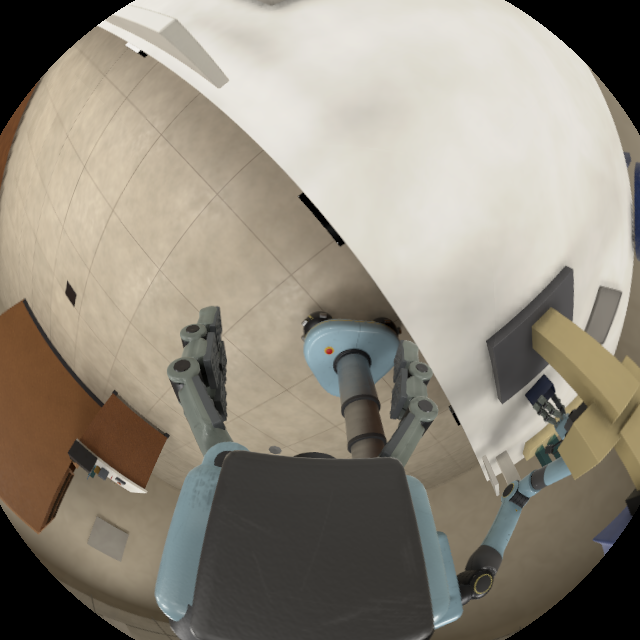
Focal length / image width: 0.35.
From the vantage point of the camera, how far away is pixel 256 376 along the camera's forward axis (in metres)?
1.490

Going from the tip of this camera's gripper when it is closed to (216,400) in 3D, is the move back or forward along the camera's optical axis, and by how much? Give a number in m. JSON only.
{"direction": "back", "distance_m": 0.047}

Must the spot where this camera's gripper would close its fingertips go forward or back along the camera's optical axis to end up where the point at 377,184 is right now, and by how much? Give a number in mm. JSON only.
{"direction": "forward", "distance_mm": 83}

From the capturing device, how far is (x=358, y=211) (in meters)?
0.245

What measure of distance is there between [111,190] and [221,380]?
5.725ft

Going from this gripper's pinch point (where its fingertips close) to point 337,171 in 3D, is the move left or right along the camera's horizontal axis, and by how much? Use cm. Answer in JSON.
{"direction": "right", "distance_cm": 2.7}

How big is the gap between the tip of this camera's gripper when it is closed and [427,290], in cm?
22.5

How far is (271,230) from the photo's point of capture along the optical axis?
3.428 feet

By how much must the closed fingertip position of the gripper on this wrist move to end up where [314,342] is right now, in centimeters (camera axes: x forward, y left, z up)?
(90.3, 2.0, -9.0)

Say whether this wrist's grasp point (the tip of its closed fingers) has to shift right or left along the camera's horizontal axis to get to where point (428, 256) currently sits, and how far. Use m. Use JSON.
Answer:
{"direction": "right", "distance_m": 0.153}

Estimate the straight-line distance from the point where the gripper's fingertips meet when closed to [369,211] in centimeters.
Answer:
19.0

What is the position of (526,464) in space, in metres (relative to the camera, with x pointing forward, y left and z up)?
(1.942, -3.384, -2.368)

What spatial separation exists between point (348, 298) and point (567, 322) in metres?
1.048

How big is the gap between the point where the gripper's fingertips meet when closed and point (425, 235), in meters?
0.222

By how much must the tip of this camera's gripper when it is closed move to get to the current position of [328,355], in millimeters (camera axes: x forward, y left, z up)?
(939, -48, -158)

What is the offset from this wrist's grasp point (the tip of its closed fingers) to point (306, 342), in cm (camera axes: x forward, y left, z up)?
(91.7, 5.9, -9.2)

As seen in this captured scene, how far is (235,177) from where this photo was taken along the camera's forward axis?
0.904 meters

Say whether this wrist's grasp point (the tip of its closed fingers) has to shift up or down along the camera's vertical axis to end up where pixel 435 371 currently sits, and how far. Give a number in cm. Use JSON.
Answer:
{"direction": "down", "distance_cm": 7.9}

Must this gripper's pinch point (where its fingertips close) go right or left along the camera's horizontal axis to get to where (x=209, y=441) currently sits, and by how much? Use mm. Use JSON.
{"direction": "left", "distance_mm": 29}

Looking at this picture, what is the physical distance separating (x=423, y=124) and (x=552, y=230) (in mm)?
320
